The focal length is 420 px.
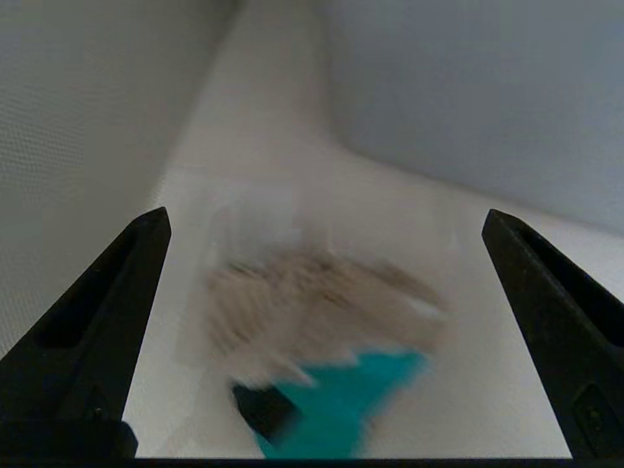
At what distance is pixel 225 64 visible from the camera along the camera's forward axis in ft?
0.85

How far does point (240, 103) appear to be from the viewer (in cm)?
24.4

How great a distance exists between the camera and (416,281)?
190 mm

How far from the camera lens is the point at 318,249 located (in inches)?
7.76

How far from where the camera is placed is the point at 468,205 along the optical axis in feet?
0.68

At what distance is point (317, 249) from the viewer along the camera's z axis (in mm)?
197

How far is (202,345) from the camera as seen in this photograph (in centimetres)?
17.7
